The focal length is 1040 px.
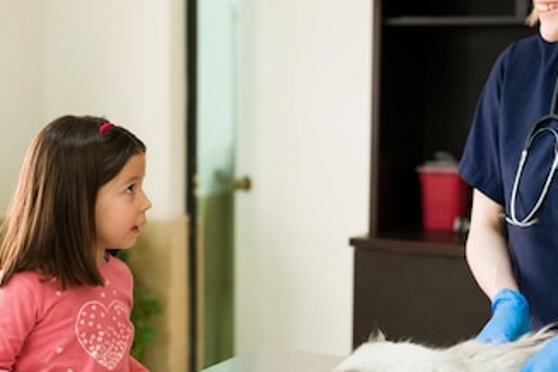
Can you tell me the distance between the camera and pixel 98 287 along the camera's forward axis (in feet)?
5.47

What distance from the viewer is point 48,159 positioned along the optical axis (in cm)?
163

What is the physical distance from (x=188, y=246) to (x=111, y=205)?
192cm

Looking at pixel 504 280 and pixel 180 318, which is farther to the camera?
pixel 180 318

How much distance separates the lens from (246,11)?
3.44 m

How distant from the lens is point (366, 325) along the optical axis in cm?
274

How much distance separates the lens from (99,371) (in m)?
1.63

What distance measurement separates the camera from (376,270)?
2698 millimetres

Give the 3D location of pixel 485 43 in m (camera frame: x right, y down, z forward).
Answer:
(0.60, -0.41, 2.98)

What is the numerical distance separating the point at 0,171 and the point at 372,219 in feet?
4.45

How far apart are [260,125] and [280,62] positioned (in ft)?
0.73

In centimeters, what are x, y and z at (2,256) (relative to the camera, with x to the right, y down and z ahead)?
(-43, 11, 166)

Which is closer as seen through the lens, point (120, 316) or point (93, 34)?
point (120, 316)

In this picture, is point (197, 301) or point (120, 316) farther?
point (197, 301)

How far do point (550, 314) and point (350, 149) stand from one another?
5.75 feet

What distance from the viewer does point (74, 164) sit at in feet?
5.34

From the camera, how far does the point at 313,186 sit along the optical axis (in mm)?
3322

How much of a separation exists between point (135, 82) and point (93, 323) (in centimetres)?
197

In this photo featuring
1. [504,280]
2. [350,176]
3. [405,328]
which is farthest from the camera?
[350,176]

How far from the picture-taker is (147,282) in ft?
11.6

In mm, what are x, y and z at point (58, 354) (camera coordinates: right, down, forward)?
(-330, 253, 1602)

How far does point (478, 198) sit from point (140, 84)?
2.02 metres

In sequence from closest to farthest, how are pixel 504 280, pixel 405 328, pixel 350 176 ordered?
pixel 504 280
pixel 405 328
pixel 350 176
